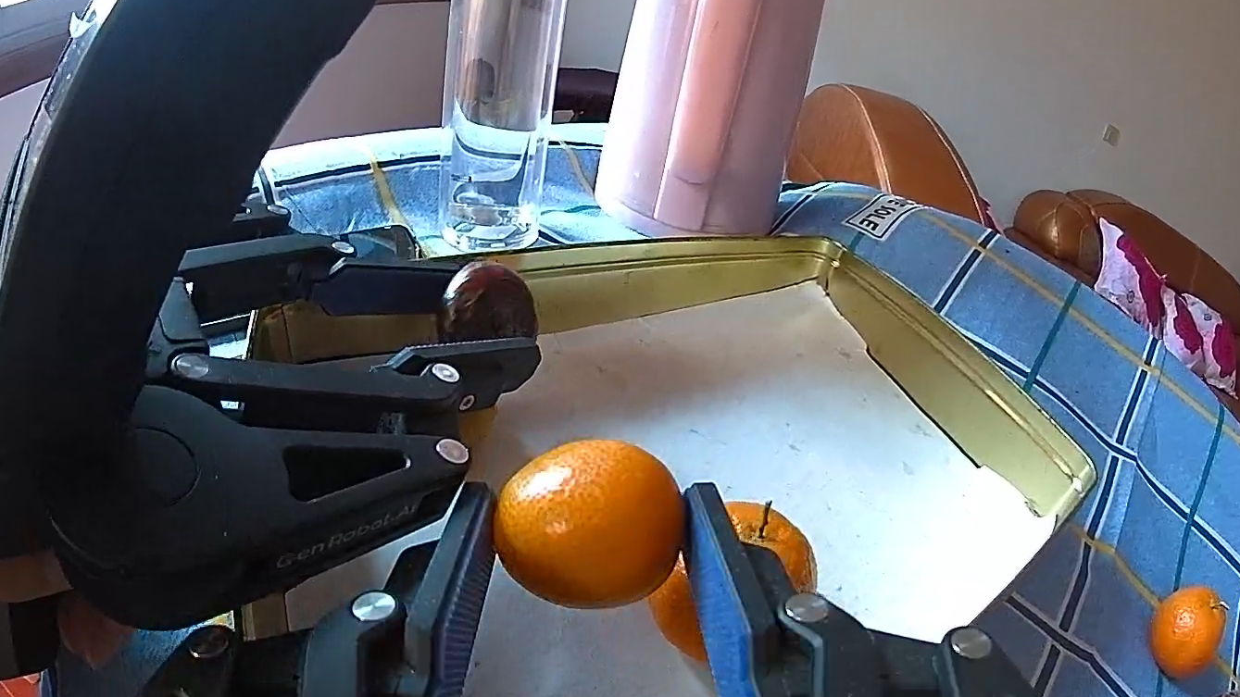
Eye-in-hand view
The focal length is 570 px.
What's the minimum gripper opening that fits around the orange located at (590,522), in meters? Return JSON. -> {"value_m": 0.037}
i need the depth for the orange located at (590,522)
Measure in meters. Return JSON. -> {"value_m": 0.101}
